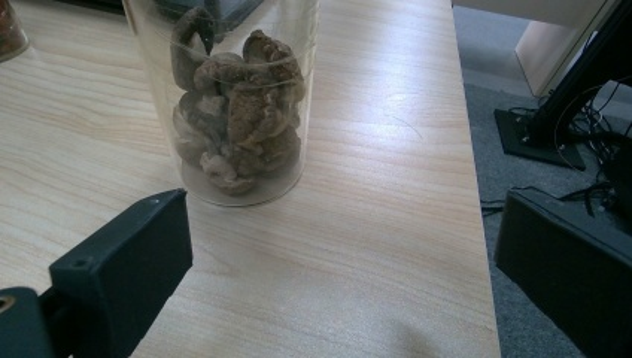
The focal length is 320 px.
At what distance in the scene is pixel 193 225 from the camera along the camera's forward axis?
13.9cm

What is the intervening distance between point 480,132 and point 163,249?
1.471 m

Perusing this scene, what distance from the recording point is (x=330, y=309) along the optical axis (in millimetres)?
120

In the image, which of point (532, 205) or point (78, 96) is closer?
point (532, 205)

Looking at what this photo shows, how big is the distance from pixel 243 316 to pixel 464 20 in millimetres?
2523

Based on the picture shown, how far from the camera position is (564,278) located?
7.0 centimetres

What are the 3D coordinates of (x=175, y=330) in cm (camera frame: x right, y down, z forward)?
(-4.8, 5.2, 11.0)

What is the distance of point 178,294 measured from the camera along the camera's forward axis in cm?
11.8

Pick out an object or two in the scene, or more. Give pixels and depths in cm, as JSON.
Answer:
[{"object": "mushroom jar", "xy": [237, 103], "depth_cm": 11.4}]

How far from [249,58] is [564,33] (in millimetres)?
1902

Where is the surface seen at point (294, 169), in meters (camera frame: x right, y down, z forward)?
(-0.009, -0.005, 0.153)

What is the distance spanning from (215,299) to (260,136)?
63 millimetres

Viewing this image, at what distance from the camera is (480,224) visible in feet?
0.503

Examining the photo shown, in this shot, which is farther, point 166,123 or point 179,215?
point 166,123

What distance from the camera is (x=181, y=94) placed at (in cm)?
11.3

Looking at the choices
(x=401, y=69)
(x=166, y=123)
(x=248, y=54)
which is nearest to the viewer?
(x=248, y=54)

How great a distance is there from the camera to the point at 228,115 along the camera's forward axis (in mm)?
117

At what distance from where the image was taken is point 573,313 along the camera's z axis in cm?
6.9
